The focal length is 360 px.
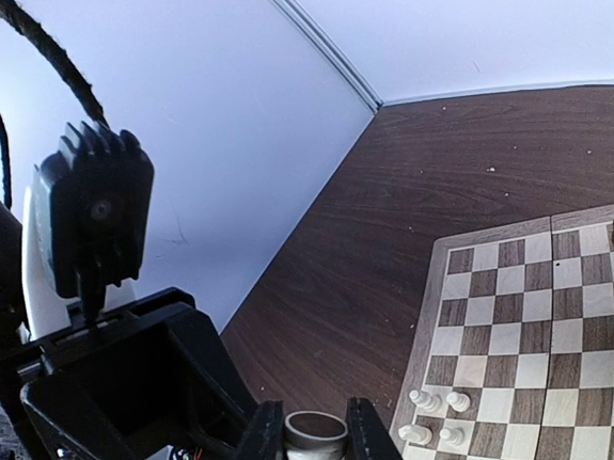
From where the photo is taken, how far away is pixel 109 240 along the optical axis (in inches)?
4.29

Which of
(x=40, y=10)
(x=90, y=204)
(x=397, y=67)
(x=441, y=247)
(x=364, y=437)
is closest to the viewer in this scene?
(x=364, y=437)

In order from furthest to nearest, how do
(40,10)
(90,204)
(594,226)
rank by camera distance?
(40,10), (594,226), (90,204)

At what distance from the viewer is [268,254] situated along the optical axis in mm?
762

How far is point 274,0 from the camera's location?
0.675 m

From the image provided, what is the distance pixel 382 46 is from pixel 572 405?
68.1 centimetres

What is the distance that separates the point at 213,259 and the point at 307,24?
0.546m

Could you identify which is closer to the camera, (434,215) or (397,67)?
(434,215)

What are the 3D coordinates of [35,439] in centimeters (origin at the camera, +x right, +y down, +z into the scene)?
(-11.3, 8.8, 10.4)

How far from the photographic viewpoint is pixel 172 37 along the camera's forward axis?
592mm

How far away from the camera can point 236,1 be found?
0.640 meters

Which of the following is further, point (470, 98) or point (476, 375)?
point (470, 98)

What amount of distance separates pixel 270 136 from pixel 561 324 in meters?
0.628

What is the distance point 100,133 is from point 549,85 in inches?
23.25

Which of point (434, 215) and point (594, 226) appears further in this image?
point (434, 215)

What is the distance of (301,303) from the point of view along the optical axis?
0.563 m

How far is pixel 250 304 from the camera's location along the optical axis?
0.665 m

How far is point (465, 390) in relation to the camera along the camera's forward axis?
28.3cm

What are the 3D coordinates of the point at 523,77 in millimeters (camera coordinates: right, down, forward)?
(359, -251, 489)

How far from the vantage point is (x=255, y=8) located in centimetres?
66.4

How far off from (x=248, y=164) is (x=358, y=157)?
22.2 cm

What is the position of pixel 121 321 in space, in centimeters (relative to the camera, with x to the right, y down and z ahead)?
(-7.7, 3.8, 13.4)

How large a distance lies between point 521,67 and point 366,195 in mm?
350
